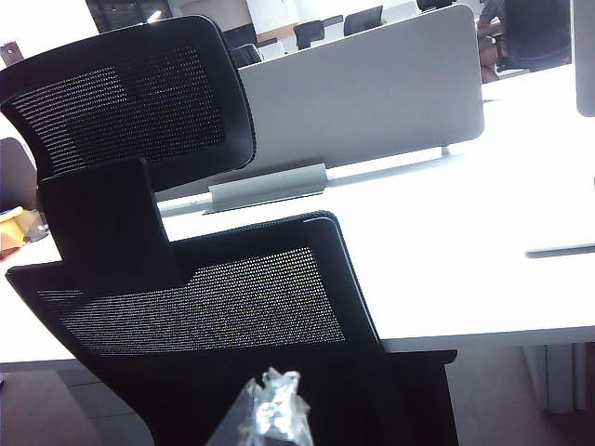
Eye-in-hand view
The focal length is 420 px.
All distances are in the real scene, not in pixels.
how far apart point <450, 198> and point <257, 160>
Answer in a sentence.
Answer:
A straight line from point <450, 198> to point <257, 160> would be 58.4 cm long.
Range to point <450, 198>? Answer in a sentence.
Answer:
Measured from the camera, point <450, 198> is 88.6 cm away.
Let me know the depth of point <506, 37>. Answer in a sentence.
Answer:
The photo places point <506, 37> at a depth of 313.4 cm.
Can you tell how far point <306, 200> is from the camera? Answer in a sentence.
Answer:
Point <306, 200> appears at a camera distance of 111.5 cm.
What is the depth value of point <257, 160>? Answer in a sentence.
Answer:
The scene depth at point <257, 160> is 124.5 cm.
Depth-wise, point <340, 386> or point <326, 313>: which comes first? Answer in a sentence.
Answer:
When point <340, 386> and point <326, 313> are compared by distance to the camera, the closer is point <326, 313>.
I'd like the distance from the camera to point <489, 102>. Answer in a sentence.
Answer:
The photo places point <489, 102> at a depth of 144.9 cm.
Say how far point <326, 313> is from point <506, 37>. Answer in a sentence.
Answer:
The estimated distance from point <506, 37> to point <326, 313> is 336.0 cm.
